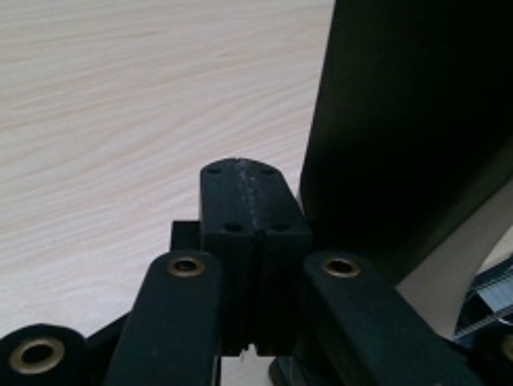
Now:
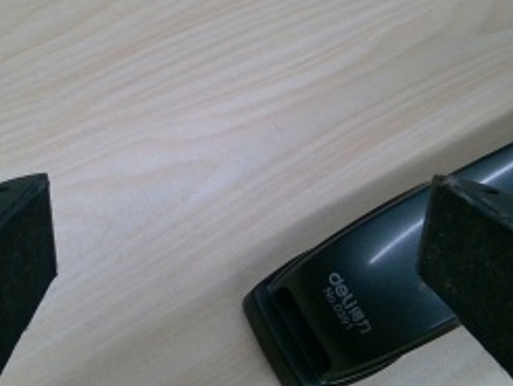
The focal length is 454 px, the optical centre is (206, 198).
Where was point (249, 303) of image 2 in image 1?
[272, 368]
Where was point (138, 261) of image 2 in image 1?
hidden
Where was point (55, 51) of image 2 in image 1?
[127, 164]
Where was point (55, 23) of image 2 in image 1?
[128, 144]
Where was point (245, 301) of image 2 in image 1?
[269, 366]
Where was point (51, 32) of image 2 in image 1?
[125, 150]
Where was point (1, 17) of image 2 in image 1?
[88, 139]
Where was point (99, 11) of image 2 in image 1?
[161, 136]
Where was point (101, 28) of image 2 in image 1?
[163, 148]
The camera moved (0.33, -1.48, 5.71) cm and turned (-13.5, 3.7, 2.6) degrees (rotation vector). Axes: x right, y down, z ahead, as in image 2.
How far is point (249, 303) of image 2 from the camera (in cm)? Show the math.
Same point in image 1: (272, 368)
Lens distortion: small
Without the rotation = (272, 368) rotated by (13.5, -3.7, -2.6) degrees = (244, 251)
Parallax in y = 251 - 303 = -52 px
Pixels from centre = 251 - 198 = 53 px
Depth = (focal length * move down - pixels from centre * move ahead) / parallax = (454 * (-1.48) - 53 * 5.71) / (-52) = (-671.92 - 302.63) / (-52) = -974.55 / (-52) = 18.7 cm
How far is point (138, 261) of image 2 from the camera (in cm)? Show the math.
Same point in image 1: hidden, so can't triangulate
Depth: about 19.4 cm
